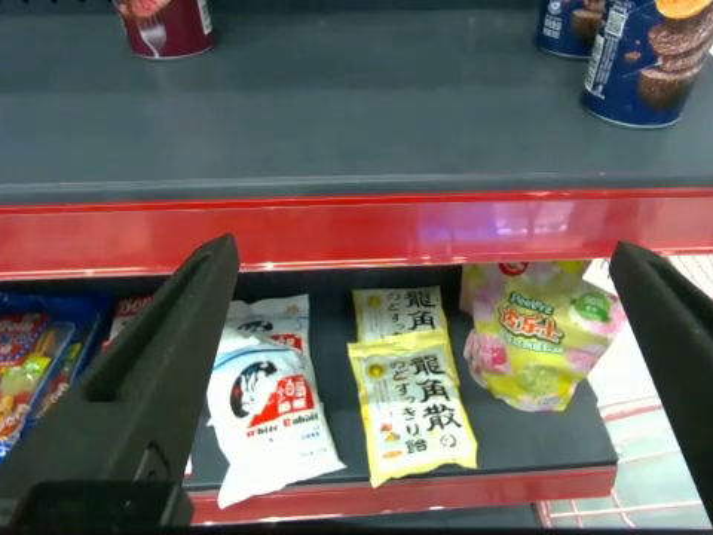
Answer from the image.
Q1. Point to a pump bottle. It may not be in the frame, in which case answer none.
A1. none

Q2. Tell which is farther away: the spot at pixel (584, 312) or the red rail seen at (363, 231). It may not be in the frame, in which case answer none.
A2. the spot at pixel (584, 312)

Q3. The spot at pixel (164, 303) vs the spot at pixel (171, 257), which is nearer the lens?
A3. the spot at pixel (164, 303)

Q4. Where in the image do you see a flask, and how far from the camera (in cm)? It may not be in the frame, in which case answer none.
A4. none

